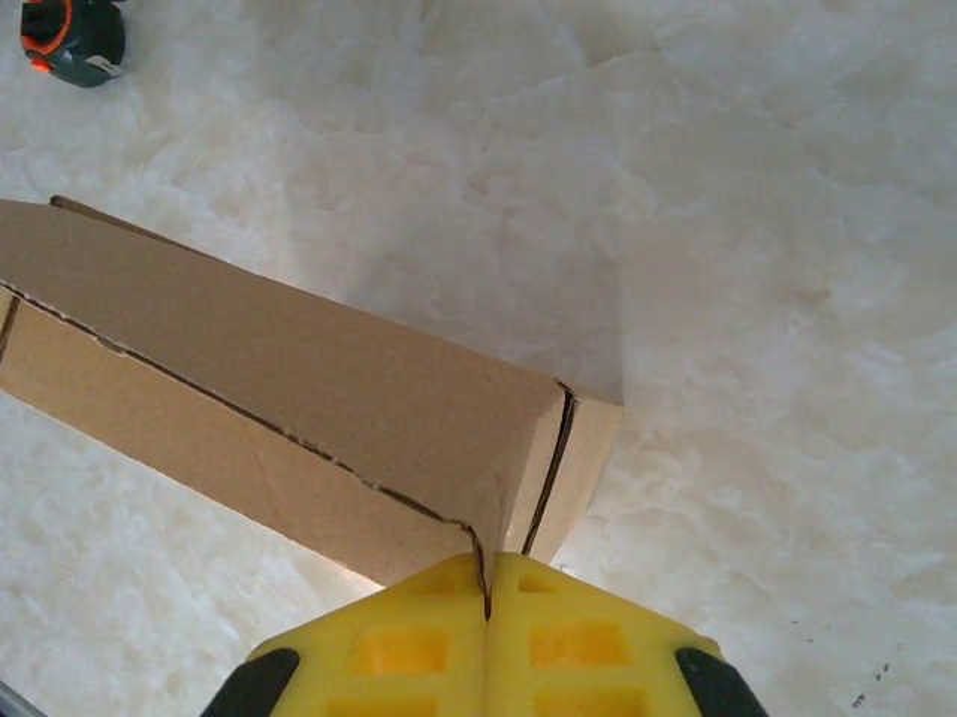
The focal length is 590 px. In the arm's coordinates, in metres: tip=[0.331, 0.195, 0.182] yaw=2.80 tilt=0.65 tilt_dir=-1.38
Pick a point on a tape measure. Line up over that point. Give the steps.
Tape measure: at (71, 38)
Where the gripper would land: (622, 483)
Gap right in the image ~ -0.306 m
Gap up in the image ~ 0.252 m
Image right, in the arm's axes = (cos(yaw), sin(yaw)) = (cos(2.80), sin(2.80)) = (-0.942, 0.335)
Image up, in the arm's axes = (-sin(yaw), cos(yaw)) = (-0.335, -0.942)
Move = gap right * image right + gap up * image up = -0.306 * (-0.942, 0.335) + 0.252 * (-0.335, -0.942) = (0.204, -0.340) m
Target = tip + move = (0.331, 0.195) + (0.204, -0.340) = (0.535, -0.145) m
Distance to move = sqrt(0.204**2 + (-0.340)**2) = 0.397 m
Lined up before the move (within 0.02 m)? 0.397 >= 0.02, so no
